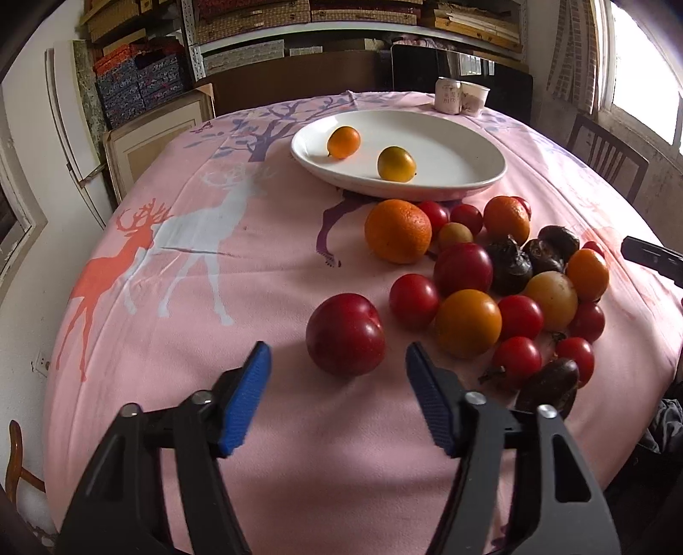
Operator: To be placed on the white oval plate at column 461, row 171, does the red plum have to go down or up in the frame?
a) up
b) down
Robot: a
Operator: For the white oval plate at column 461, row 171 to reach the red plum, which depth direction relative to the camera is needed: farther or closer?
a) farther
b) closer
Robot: b
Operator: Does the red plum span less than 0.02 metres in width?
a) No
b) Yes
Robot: a
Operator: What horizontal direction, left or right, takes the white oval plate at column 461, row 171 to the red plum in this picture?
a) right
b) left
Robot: b
